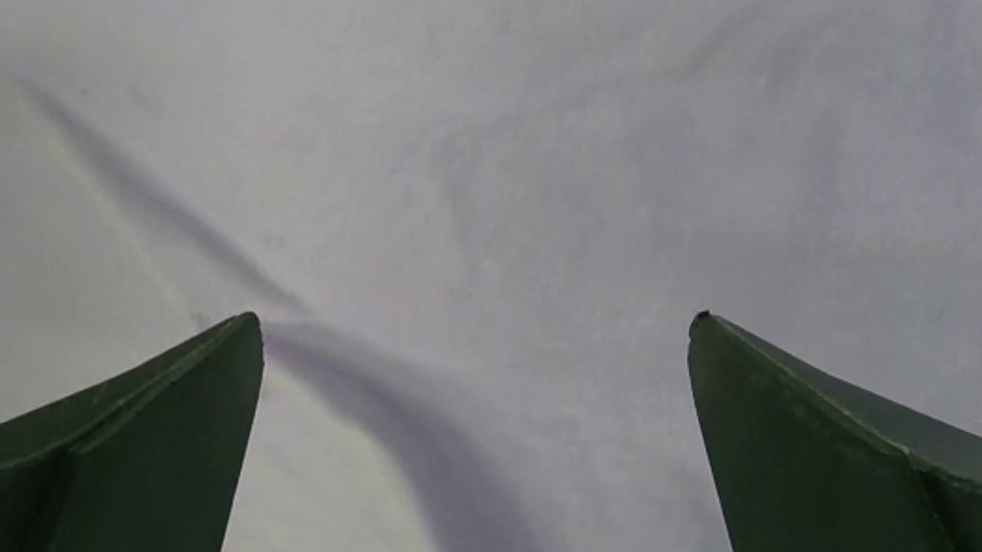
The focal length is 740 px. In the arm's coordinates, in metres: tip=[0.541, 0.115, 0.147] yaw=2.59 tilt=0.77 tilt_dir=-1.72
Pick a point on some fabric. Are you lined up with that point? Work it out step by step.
Fabric: at (475, 81)
Where the gripper would land, going straight down: (604, 229)
Gap right in the image ~ -0.049 m
Gap up in the image ~ 0.052 m
Image right, in the arm's axes = (cos(yaw), sin(yaw)) = (cos(2.59), sin(2.59)) = (-0.852, 0.524)
Image up, in the arm's axes = (-sin(yaw), cos(yaw)) = (-0.524, -0.852)
Move = gap right * image right + gap up * image up = -0.049 * (-0.852, 0.524) + 0.052 * (-0.524, -0.852) = (0.014, -0.070) m
New position = tip + move = (0.541, 0.115) + (0.014, -0.070) = (0.555, 0.045) m
Length of the move = sqrt(0.014**2 + (-0.070)**2) = 0.071 m
Lined up (within 0.02 m)? 0.071 >= 0.02, so no
